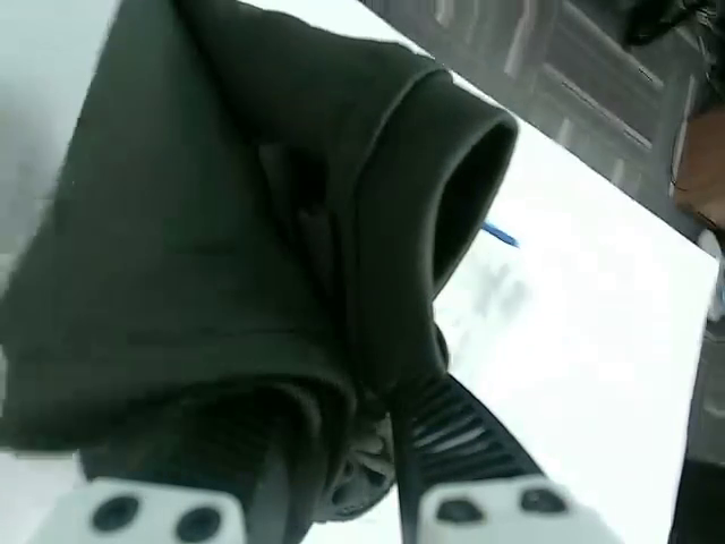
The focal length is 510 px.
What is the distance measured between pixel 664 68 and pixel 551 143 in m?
1.535

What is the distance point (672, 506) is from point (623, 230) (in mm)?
220

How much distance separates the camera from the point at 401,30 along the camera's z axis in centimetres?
121.7

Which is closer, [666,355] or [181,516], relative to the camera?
[181,516]

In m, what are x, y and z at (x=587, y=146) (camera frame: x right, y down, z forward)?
(0.589, -0.347, 1.418)

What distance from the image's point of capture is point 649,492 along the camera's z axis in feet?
1.286

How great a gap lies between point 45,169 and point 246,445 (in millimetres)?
222

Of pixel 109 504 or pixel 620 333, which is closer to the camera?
pixel 109 504

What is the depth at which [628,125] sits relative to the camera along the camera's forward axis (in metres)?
1.500

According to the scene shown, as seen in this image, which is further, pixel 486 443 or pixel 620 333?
pixel 620 333

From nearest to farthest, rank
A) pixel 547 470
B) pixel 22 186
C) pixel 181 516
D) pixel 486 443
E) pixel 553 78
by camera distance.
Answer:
pixel 181 516
pixel 486 443
pixel 22 186
pixel 547 470
pixel 553 78

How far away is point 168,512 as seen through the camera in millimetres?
71

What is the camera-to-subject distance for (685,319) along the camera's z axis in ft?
1.415

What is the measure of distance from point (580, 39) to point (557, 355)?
1.387 metres

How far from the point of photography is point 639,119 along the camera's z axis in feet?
4.993

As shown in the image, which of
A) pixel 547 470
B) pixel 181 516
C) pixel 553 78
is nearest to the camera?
pixel 181 516

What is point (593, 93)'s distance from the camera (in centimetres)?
145.2

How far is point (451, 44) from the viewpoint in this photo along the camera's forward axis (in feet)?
4.176

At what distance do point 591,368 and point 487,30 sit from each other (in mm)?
1184

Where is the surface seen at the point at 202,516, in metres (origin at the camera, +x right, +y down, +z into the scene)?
(-0.024, 0.035, 0.073)

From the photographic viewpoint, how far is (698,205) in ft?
4.793

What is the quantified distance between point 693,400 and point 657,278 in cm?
132.9

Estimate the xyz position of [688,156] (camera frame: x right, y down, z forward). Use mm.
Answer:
(937, -345, 1530)
